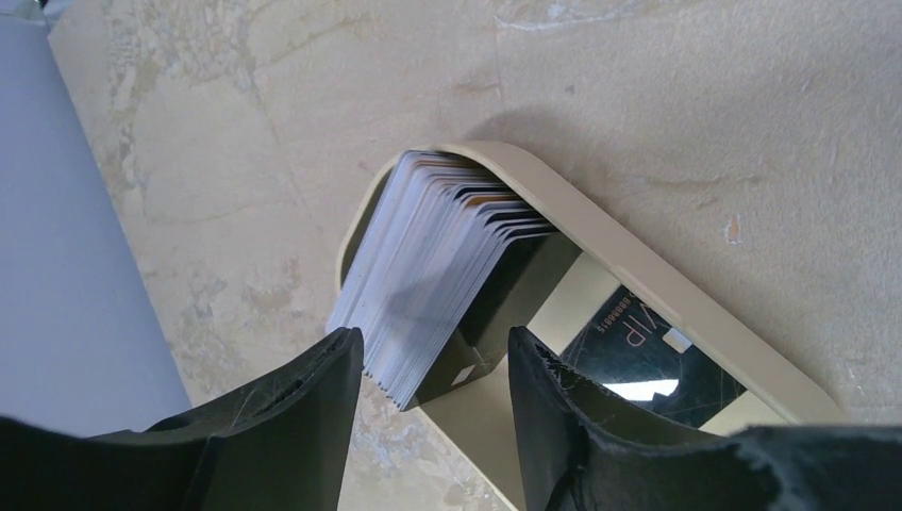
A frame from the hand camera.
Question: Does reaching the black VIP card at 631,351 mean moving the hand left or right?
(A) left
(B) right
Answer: B

